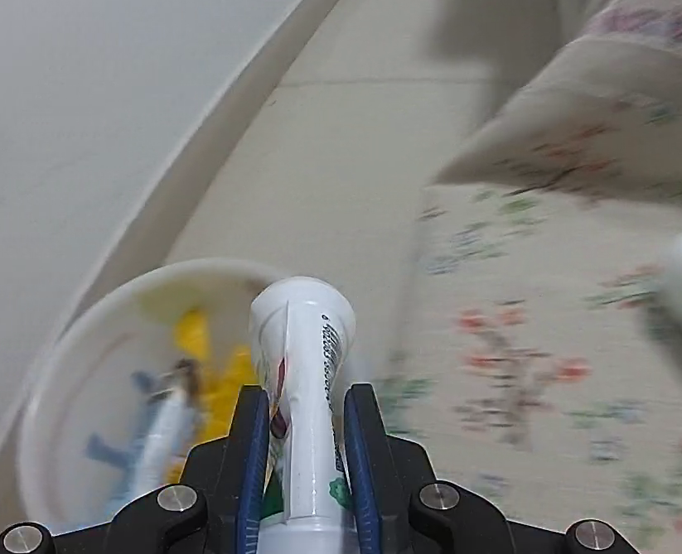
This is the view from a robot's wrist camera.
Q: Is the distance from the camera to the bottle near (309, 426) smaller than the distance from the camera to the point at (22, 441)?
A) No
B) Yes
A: B) Yes
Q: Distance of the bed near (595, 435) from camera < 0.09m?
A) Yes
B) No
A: B) No
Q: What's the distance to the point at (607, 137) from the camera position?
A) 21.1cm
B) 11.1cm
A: A) 21.1cm
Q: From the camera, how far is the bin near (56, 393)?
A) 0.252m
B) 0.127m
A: A) 0.252m
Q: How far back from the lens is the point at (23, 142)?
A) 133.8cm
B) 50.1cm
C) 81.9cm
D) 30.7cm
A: B) 50.1cm
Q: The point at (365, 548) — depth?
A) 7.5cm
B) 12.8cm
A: A) 7.5cm
